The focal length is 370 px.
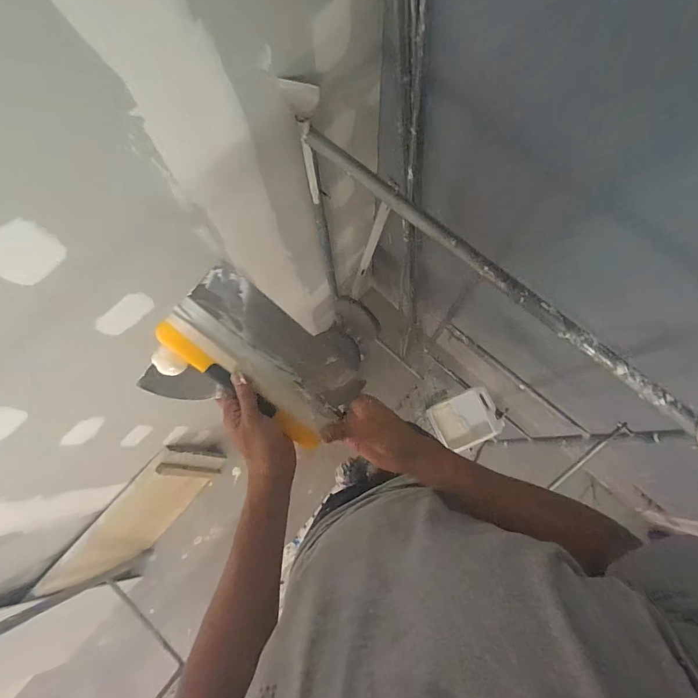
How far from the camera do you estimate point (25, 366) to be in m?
1.111

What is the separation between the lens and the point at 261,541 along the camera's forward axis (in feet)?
1.427

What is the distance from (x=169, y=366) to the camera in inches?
18.38

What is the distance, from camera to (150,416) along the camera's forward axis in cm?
153.9

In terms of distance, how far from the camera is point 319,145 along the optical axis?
93.1 centimetres

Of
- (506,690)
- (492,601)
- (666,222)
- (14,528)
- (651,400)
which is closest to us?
(506,690)

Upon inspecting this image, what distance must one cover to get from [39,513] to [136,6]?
4.997ft

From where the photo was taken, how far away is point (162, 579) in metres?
1.897

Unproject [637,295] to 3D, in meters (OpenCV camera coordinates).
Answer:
(0.855, -0.160, 1.062)

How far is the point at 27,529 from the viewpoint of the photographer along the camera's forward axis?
4.313ft

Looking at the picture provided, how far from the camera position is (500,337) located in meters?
1.660

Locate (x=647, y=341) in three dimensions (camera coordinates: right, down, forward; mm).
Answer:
(926, -23, 1110)

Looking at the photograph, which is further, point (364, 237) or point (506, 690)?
point (364, 237)

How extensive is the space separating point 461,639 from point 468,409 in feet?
4.114

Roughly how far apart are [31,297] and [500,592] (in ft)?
4.316

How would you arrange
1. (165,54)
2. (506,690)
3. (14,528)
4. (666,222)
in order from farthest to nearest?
(14,528), (666,222), (165,54), (506,690)

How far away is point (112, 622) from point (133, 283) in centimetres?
164.2

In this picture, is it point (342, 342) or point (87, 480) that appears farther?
point (342, 342)

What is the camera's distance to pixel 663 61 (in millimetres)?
772

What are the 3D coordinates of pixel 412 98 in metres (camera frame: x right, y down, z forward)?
(0.169, -0.667, 0.977)

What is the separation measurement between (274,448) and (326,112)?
1.022 metres

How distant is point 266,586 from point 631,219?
1.203 meters

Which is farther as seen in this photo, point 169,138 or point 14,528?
point 14,528
